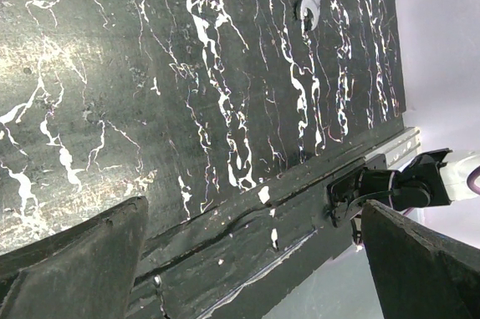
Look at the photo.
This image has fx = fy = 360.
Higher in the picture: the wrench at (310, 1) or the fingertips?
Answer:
the wrench at (310, 1)
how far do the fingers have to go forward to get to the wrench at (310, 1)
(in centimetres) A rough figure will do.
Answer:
41
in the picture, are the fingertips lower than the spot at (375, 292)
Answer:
no
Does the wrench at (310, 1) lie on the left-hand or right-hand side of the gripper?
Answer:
right
